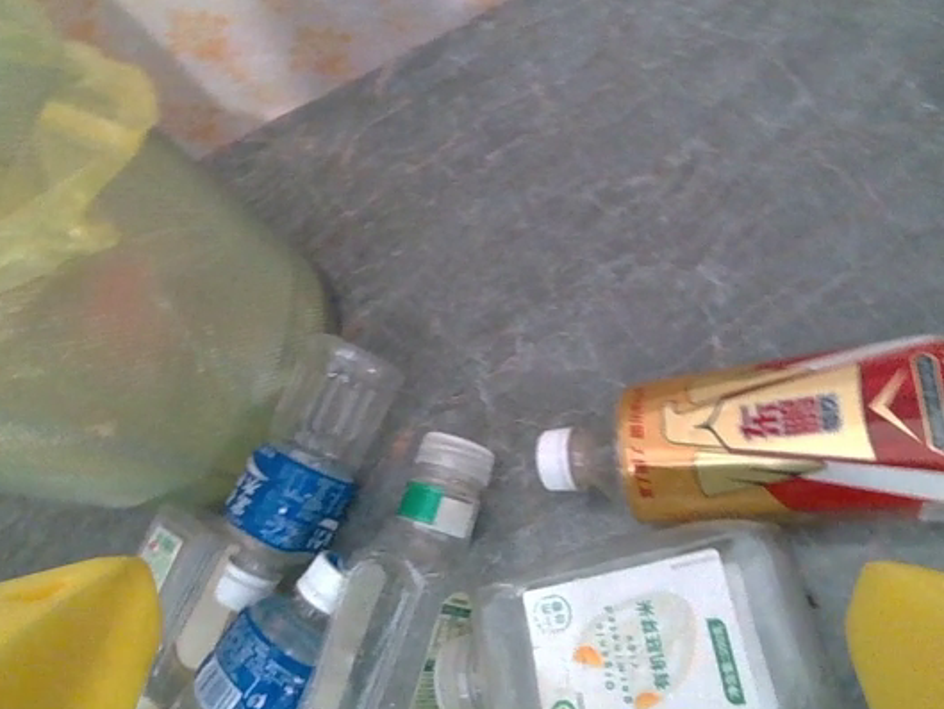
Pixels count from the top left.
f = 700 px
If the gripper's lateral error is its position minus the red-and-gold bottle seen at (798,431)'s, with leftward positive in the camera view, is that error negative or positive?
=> Positive.
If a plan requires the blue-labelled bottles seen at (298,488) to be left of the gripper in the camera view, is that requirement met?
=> Yes.
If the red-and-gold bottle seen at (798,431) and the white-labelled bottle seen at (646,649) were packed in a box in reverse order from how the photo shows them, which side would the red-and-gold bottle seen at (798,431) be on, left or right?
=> Left.
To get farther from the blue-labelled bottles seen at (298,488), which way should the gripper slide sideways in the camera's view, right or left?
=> Right.
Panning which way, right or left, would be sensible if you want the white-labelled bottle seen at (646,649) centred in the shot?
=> Right.
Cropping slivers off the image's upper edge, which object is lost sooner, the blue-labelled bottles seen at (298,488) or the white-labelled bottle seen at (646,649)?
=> The blue-labelled bottles.
